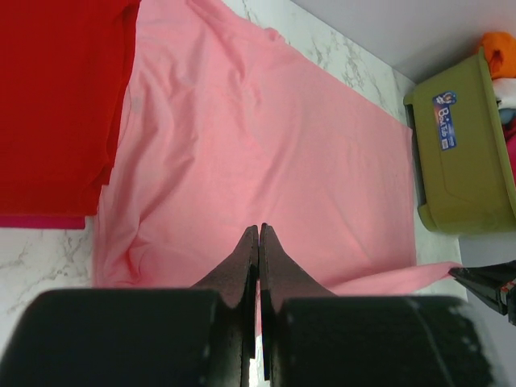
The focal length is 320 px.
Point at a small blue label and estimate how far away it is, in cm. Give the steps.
Position in the image: (445, 100)
Opposite edges: (445, 92), (445, 150)
Apparent span = 150 − 92 = 58 px
Actual span ≈ 12.1 cm
Distance from the camera = focal length × actual span ÷ apparent span = 320 × 12.1 ÷ 58 = 66.8 cm
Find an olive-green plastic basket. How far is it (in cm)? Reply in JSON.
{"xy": [468, 181], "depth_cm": 57.2}
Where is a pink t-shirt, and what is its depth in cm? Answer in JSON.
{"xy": [240, 136], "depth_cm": 41.7}
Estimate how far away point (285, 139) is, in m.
0.46
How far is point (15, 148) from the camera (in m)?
0.21
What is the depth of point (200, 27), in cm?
41.4
